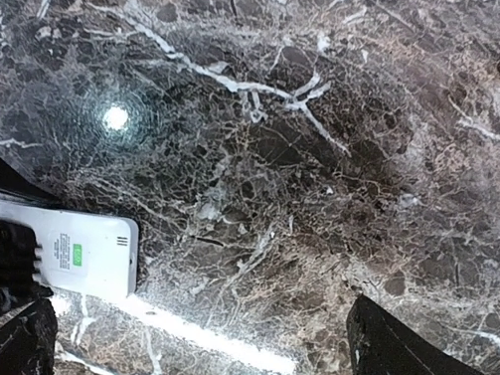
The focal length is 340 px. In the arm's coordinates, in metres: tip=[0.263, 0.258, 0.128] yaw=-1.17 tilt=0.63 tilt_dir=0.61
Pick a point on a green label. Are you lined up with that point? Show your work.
Green label: pixel (76, 247)
Going straight down, the gripper lands at: (231, 262)
Error right in the image ≈ -0.100 m
Error up in the image ≈ 0.008 m
Image right, in the arm's axes = (cos(yaw), sin(yaw)) = (cos(-1.17), sin(-1.17)) = (0.390, -0.921)
Image up, in the arm's axes = (-sin(yaw), cos(yaw)) = (0.921, 0.390)
Move = error right × image right + error up × image up = -0.100 × (0.390, -0.921) + 0.008 × (0.921, 0.390) = (-0.032, 0.095) m
New position = tip + move = (0.263, 0.258) + (-0.032, 0.095) = (0.231, 0.353) m
Distance to move = √((-0.032)² + 0.095²) = 0.100 m
Lined up (within 0.02 m)? 0.100 ≥ 0.02, so no
